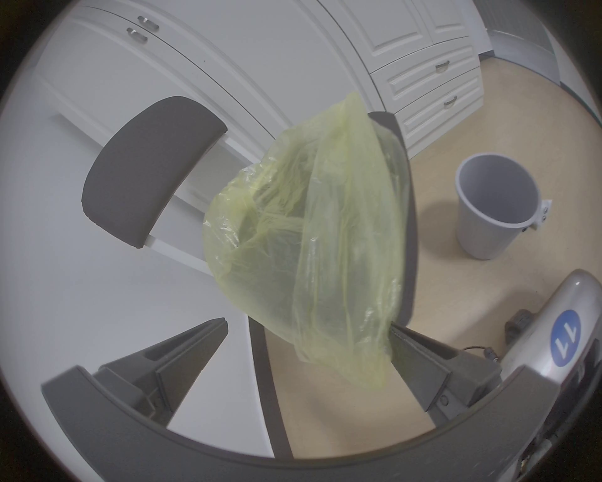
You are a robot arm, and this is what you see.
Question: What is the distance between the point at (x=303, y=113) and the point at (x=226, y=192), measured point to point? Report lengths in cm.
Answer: 40.7

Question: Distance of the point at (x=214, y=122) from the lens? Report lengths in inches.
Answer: 13.4

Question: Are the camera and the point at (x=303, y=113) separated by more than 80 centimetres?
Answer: No.

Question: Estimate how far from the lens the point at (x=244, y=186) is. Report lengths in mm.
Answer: 268

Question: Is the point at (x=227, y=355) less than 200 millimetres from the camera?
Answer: No.

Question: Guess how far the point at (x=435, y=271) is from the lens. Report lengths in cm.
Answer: 41.7

